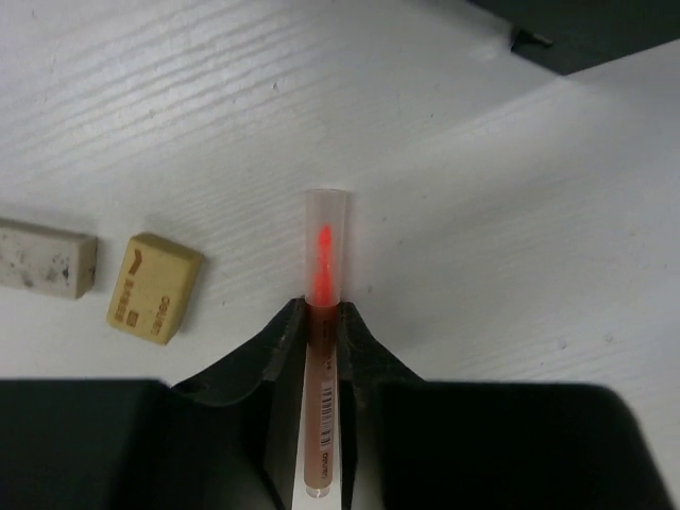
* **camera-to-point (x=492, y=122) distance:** 13 centimeters
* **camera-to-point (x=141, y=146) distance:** 13 centimeters
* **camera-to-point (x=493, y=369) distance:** 16 centimeters
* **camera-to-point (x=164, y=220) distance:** 14 centimeters
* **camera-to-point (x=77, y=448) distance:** 3 centimeters
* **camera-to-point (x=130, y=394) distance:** 3 centimeters
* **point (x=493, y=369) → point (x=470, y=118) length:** 9 centimeters
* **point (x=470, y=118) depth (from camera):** 13 centimeters
